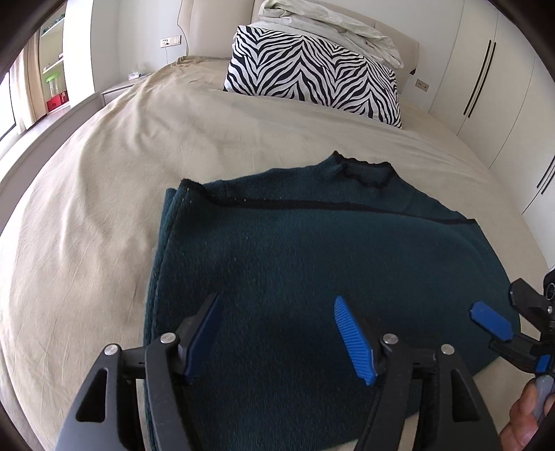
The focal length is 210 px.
How big is the depth gap between the spot at pixel x=343, y=66 and the spot at pixel x=392, y=317? (in cm) Answer in JSON.
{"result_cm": 32.3}

From the spot at pixel x=343, y=66, how far is the spot at pixel x=392, y=317? (in cm) Answer in JSON.
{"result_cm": 70.4}

Please give distance of the spot at pixel x=190, y=253 from the spot at pixel x=442, y=207. (in cm) Answer in JSON.
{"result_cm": 37.7}

What's the range from the camera to the spot at pixel x=300, y=361? (in cm) Answer in JSON.
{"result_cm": 13.3}

Which is farther away in this picture, the spot at pixel x=442, y=207 or the spot at pixel x=347, y=249? Answer in JSON.
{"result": "spot at pixel x=442, y=207"}

Is the spot at pixel x=190, y=253 or the spot at pixel x=302, y=187 the nearer one? Answer in JSON.
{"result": "spot at pixel x=190, y=253"}

Measure the spot at pixel x=347, y=249 to the spot at pixel x=302, y=187, straight line. (in cm) Answer in JSON.
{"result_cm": 9.4}

